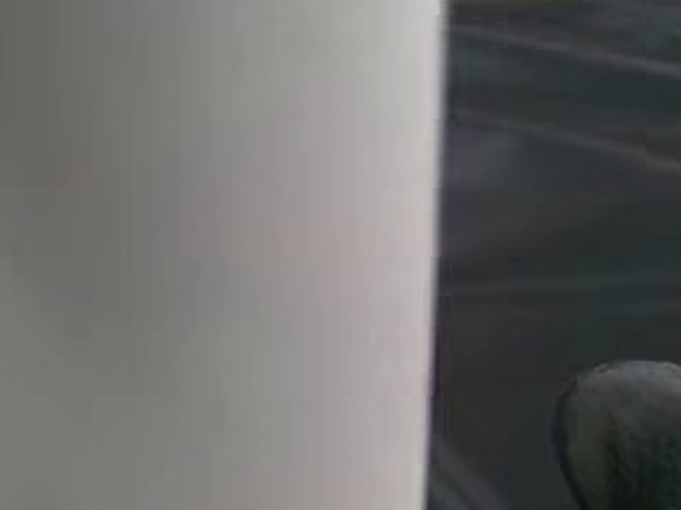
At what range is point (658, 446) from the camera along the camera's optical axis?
0.08m

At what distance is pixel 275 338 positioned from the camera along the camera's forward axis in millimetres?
62

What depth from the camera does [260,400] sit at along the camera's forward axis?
61 mm

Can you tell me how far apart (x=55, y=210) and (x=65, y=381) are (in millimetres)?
11

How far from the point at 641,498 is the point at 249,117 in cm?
4.6

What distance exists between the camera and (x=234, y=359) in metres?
0.06

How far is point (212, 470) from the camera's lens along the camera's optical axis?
0.06 m

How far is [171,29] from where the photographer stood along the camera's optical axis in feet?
0.18

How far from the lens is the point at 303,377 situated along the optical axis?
64 mm

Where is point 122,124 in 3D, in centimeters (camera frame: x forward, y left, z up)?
(5.4, 1.4, 0.8)

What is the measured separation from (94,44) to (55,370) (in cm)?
2.0

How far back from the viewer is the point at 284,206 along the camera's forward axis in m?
0.06

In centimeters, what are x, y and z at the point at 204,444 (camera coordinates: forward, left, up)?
(5.8, 0.9, -1.3)

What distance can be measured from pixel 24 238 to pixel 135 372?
11mm

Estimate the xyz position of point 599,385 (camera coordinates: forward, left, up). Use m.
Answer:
(0.081, -0.023, -0.012)

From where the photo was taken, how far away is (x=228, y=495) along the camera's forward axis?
0.06 meters
